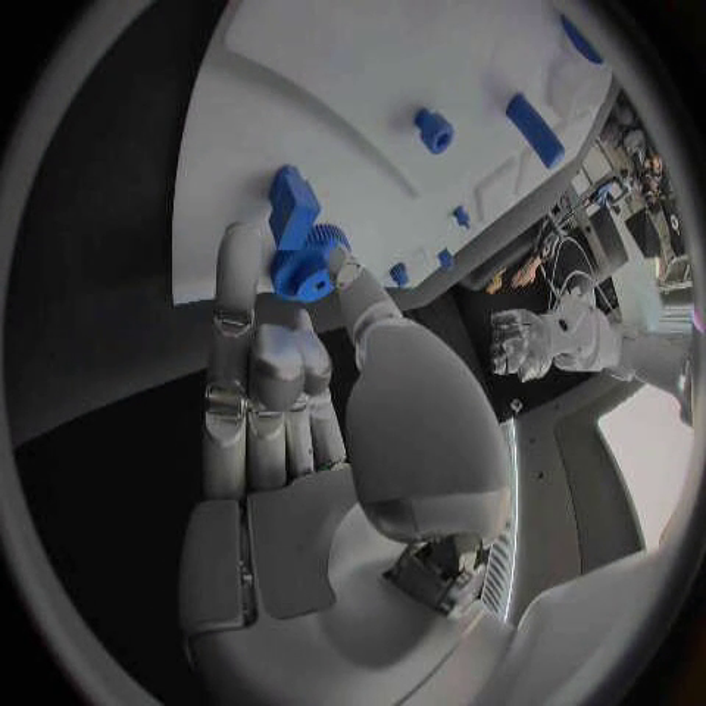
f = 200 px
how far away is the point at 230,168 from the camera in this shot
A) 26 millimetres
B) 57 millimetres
B) 57 millimetres

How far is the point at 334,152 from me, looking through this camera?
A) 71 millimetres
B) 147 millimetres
A) 71 millimetres

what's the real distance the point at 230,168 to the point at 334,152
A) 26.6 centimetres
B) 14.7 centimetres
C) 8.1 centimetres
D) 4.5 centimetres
D) 4.5 centimetres

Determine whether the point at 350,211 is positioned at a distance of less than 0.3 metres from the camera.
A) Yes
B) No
A) Yes

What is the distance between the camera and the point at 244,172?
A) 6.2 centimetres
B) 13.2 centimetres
A) 6.2 centimetres

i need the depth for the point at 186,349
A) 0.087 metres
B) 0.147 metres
B) 0.147 metres

